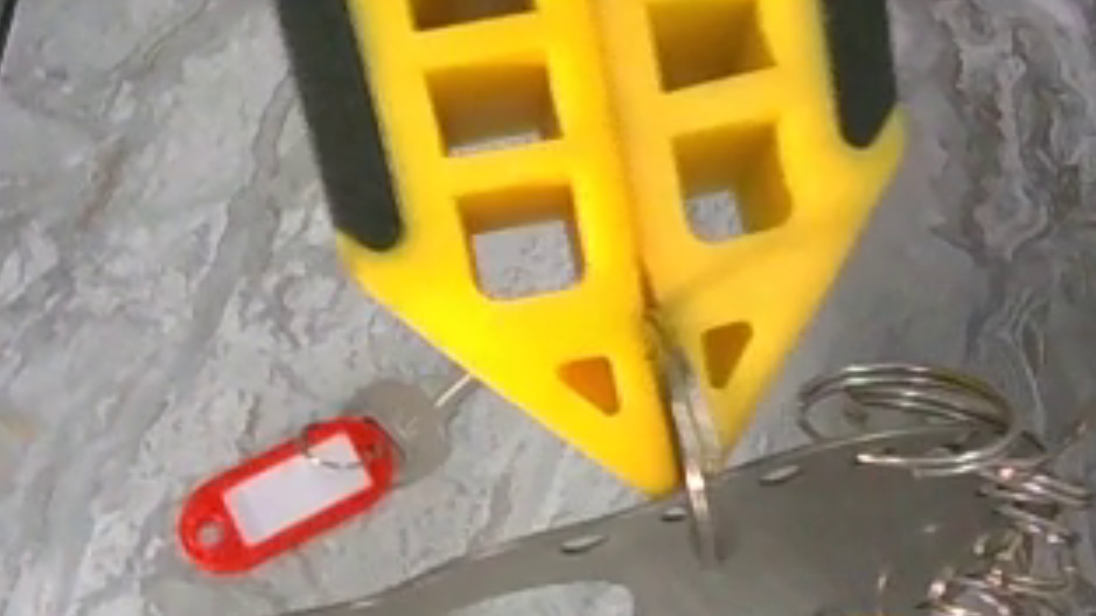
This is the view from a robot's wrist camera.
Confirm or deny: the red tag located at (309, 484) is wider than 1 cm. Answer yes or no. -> Yes
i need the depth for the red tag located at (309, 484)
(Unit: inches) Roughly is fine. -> 12 in, roughly.
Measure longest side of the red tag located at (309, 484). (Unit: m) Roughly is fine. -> About 0.05 m.
